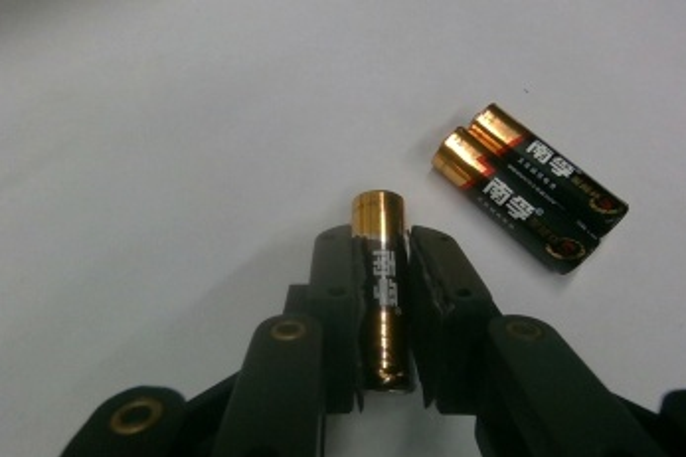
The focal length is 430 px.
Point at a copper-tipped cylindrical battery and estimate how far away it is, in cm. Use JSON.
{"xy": [378, 204], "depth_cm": 9.7}
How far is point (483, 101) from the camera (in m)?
0.145
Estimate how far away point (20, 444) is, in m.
0.090
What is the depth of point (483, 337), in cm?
7.0
